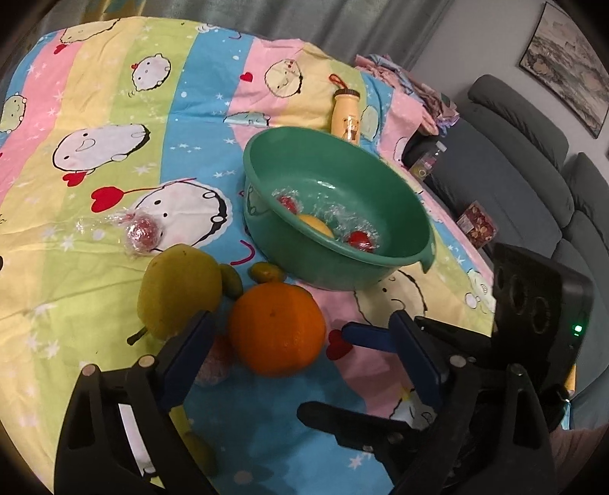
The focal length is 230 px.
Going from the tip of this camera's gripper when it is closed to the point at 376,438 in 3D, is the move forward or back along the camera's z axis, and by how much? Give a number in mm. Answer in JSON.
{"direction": "back", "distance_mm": 57}

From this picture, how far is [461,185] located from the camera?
2.087 ft

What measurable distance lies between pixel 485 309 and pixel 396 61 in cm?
137.5

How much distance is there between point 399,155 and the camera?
0.710 metres

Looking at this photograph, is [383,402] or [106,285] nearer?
[106,285]

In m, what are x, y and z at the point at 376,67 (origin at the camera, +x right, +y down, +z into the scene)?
(0.240, -0.611, 0.586)

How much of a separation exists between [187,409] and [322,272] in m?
0.140

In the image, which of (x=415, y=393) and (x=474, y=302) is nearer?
(x=415, y=393)

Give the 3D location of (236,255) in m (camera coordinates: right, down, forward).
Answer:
(-0.061, 0.006, 0.202)

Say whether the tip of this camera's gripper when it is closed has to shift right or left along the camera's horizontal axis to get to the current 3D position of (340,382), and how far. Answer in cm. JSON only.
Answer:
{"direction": "right", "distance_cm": 2.7}

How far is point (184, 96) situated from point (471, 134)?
95.8 centimetres

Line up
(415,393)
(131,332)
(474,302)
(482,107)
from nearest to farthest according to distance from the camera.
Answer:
(131,332) < (415,393) < (474,302) < (482,107)

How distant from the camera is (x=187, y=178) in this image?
0.785 feet

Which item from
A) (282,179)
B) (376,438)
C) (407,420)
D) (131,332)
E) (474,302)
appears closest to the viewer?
(376,438)

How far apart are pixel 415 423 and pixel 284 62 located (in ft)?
1.960

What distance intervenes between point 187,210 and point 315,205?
15.3 cm

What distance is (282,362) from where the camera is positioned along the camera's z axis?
0.395 ft

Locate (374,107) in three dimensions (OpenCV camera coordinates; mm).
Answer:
(201, -411, 569)

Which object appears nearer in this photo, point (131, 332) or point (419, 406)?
point (131, 332)

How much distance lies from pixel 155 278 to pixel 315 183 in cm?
24.5

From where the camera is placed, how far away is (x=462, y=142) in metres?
0.661

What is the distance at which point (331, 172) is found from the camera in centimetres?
30.9

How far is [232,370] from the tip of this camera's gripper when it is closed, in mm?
67

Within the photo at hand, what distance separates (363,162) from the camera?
0.296 metres

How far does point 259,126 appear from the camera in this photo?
43.0 cm

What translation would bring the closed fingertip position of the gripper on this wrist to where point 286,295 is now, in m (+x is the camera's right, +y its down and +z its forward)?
(-0.011, -0.007, 0.010)

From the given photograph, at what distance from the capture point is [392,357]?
0.610 feet
